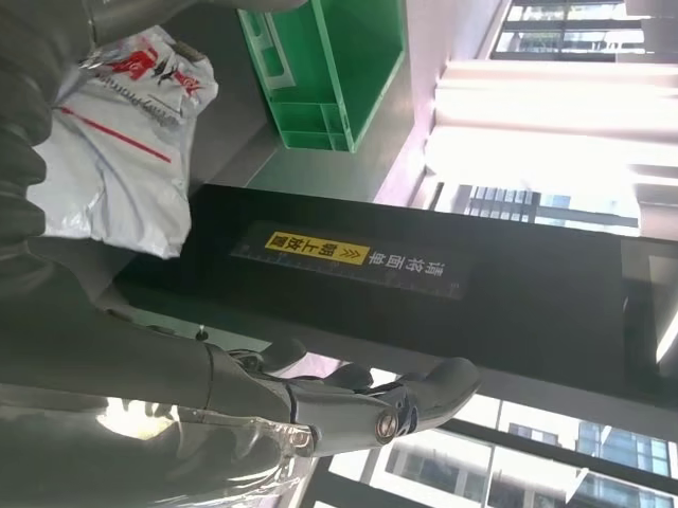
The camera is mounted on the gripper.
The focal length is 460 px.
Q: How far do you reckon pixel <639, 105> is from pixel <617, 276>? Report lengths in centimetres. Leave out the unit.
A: 353.9
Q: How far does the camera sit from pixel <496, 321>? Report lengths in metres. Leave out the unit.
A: 0.303
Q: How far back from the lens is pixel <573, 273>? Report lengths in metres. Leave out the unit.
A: 0.317
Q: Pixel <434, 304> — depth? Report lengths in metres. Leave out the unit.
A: 0.322
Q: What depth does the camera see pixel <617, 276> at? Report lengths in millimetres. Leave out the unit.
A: 308
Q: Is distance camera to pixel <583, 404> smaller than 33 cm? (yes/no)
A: Yes.
